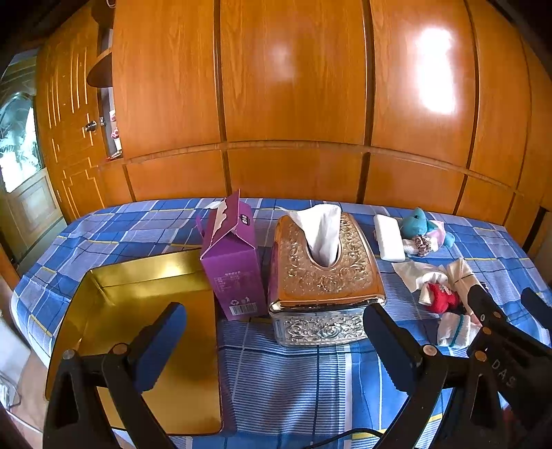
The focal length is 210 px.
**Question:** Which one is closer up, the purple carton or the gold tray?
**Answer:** the purple carton

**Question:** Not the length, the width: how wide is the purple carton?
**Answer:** 6.1 cm

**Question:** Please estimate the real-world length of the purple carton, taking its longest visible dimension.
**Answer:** 15.7 cm

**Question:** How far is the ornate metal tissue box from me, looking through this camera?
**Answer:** 20.4 cm

